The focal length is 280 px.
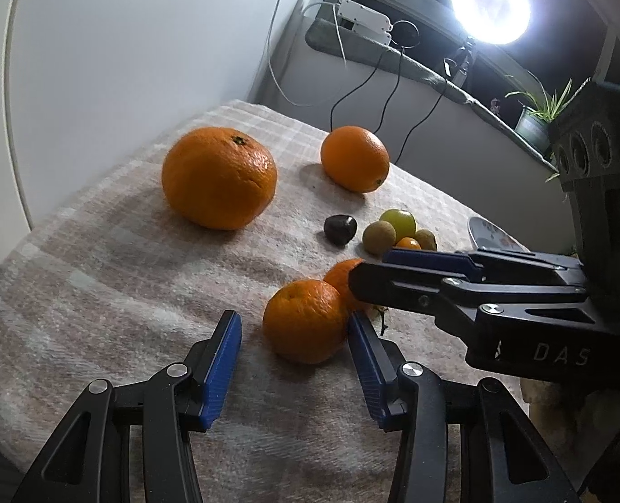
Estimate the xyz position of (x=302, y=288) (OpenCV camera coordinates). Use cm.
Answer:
(-0.3, 1.6, 11.7)

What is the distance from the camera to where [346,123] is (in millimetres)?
606

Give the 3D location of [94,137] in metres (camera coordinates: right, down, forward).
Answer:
(-0.168, -0.090, 0.155)

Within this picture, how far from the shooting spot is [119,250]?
0.129 m

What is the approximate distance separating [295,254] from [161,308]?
92 mm

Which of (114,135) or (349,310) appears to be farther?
(114,135)

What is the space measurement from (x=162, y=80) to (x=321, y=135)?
0.236 m

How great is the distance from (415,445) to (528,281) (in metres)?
0.121

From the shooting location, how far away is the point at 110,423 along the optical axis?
50mm

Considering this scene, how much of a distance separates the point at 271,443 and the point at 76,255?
0.139m

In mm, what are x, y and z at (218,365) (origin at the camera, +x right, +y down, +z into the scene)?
(-30, 38, 82)

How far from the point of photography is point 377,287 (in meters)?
0.119

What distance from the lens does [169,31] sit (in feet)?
0.554

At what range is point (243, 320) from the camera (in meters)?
0.133

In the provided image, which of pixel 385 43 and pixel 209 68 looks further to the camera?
pixel 385 43

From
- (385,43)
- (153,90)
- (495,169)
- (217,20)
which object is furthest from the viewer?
(495,169)

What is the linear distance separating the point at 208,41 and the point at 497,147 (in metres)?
0.714

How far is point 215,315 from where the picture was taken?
129 millimetres

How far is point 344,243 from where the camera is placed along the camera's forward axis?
8.20 inches

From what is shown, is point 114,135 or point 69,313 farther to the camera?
point 114,135

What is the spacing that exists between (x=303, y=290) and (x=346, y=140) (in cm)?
19.1

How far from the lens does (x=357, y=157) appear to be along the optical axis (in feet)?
0.831

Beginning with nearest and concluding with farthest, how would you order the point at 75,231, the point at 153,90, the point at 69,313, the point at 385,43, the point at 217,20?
the point at 69,313, the point at 75,231, the point at 153,90, the point at 217,20, the point at 385,43
